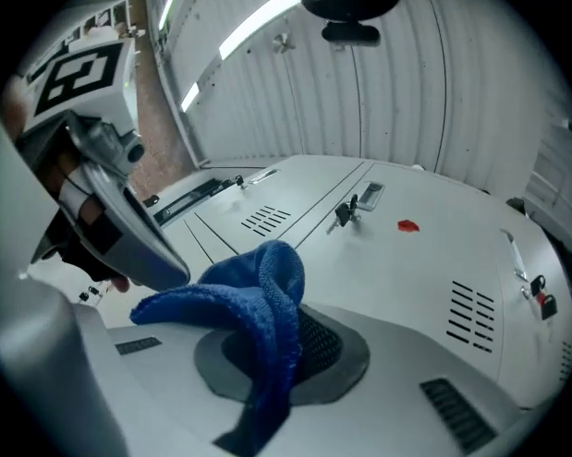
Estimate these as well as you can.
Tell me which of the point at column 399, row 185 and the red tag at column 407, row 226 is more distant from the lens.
The point at column 399, row 185.

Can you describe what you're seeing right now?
I see a blue cloth at my gripper in front of pale metal cabinets with keys in their locks, with a white corrugated wall behind them and another gripper-like device with a black-and-white marker on the left.

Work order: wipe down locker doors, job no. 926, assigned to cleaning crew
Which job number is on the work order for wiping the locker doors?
Job no. 926

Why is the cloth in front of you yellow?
The cloth isn't yellow; it's blue.

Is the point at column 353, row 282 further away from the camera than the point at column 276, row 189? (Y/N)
N.

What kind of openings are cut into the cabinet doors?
Rows of narrow parallel slots

